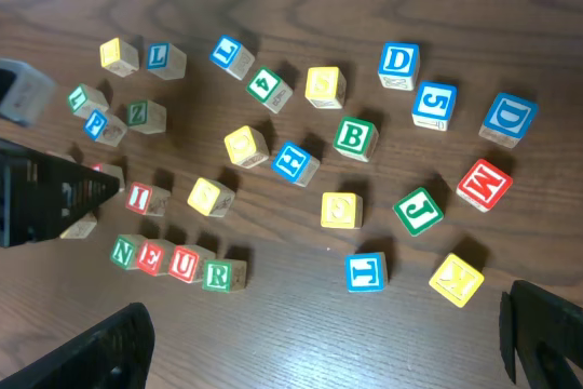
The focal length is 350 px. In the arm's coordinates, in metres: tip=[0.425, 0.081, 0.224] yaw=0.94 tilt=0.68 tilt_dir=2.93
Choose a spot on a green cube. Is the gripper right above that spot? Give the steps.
Green cube: at (355, 142)
Where the gripper would land: (398, 278)
Gap right in the picture ≈ -0.030 m
Gap up in the picture ≈ 0.117 m
Picture right, in the arm's axes = (cos(yaw), sin(yaw)) = (cos(0.94), sin(0.94)) = (0.590, 0.808)
Picture up, in the arm's axes = (-sin(yaw), cos(yaw)) = (-0.808, 0.590)
Move = gap right * picture right + gap up * picture up = -0.030 * (0.590, 0.808) + 0.117 * (-0.808, 0.590) = (-0.112, 0.045) m
New position = tip + move = (0.425, 0.081) + (-0.112, 0.045) = (0.313, 0.126) m
Length of the move = sqrt((-0.112)^2 + 0.045^2) = 0.121 m
Lined up (within 0.02 m)? 0.121 >= 0.02, so no
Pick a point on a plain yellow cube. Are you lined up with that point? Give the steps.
Plain yellow cube: at (326, 84)
Where the gripper would land: (398, 278)
Gap right in the picture ≈ -0.056 m
Gap up in the picture ≈ 0.175 m
Picture right, in the arm's axes = (cos(yaw), sin(yaw)) = (cos(0.94), sin(0.94)) = (0.590, 0.808)
Picture up, in the arm's axes = (-sin(yaw), cos(yaw)) = (-0.808, 0.590)
Move = gap right * picture right + gap up * picture up = -0.056 * (0.590, 0.808) + 0.175 * (-0.808, 0.590) = (-0.174, 0.058) m
New position = tip + move = (0.425, 0.081) + (-0.174, 0.058) = (0.251, 0.139) m
Length of the move = sqrt((-0.174)^2 + 0.058^2) = 0.183 m
Lined up (within 0.02 m)? 0.183 >= 0.02, so no
